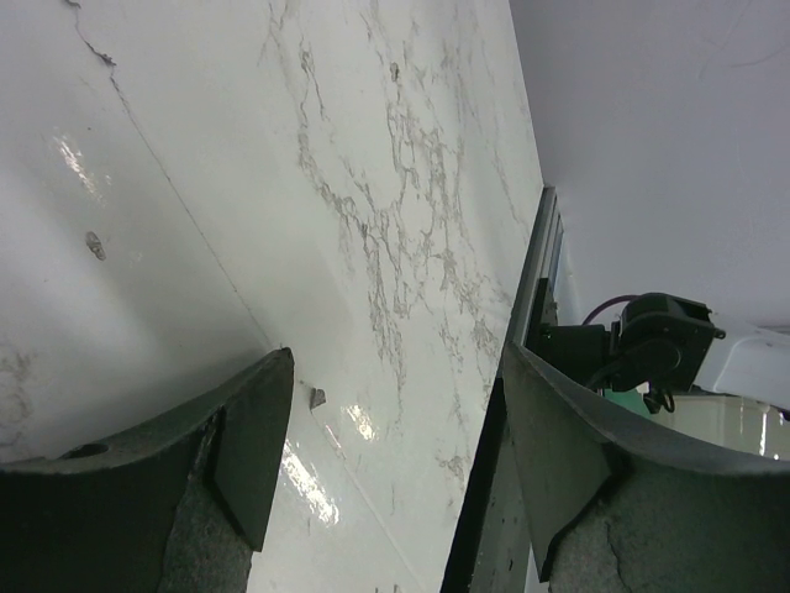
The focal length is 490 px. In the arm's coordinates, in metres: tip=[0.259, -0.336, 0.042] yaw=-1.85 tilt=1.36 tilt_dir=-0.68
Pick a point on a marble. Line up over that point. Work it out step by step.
Marble: pixel (311, 169)
Where the gripper would land: (303, 365)
Offset right in the image ~ -0.005 m
Offset up in the image ~ 0.071 m
Image right, in the arm's axes = (cos(yaw), sin(yaw)) = (cos(-1.85), sin(-1.85)) = (-0.276, -0.961)
Image up, in the arm's axes = (-sin(yaw), cos(yaw)) = (0.961, -0.276)
Move = offset right * image right + offset up * image up = -0.005 * (-0.276, -0.961) + 0.071 * (0.961, -0.276) = (0.070, -0.015) m
Goal = tip + move = (0.259, -0.336) + (0.070, -0.015) = (0.329, -0.351) m
Distance to move = sqrt(0.070**2 + (-0.015)**2) = 0.072 m
Lined up before the move (within 0.02 m)? 0.072 >= 0.02, so no
